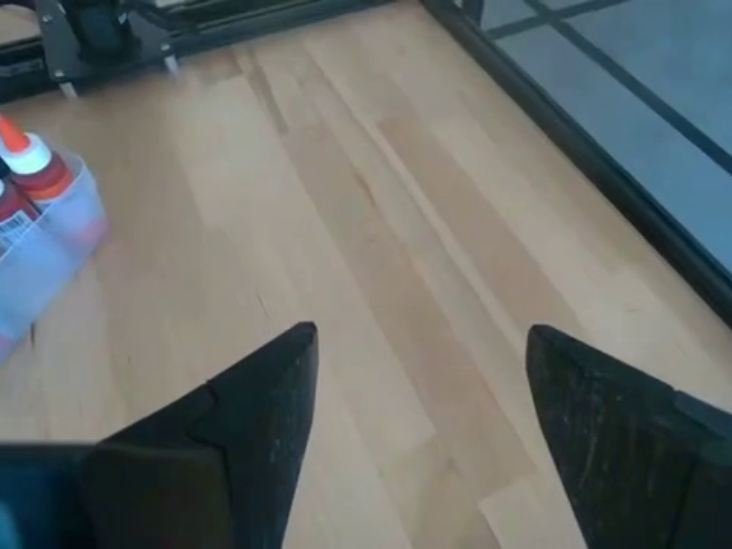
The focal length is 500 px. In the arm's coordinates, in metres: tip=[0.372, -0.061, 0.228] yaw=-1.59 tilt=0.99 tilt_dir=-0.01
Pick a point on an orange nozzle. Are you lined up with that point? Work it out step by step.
Orange nozzle: pixel (16, 139)
Going straight down, the gripper lands at: (397, 530)
Gap right in the image ≈ -0.258 m
Gap up in the image ≈ 0.222 m
Image right, in the arm's axes = (cos(yaw), sin(yaw)) = (cos(-1.59), sin(-1.59)) = (-0.019, -1.000)
Image up, in the arm's axes = (-sin(yaw), cos(yaw)) = (1.000, -0.019)
Move = gap right × image right + gap up × image up = -0.258 × (-0.019, -1.000) + 0.222 × (1.000, -0.019) = (0.227, 0.254) m
Goal = tip + move = (0.372, -0.061) + (0.227, 0.254) = (0.599, 0.193) m
Length of the move = √(0.227² + 0.254²) = 0.341 m
Lined up (within 0.02 m)? 0.341 ≥ 0.02, so no
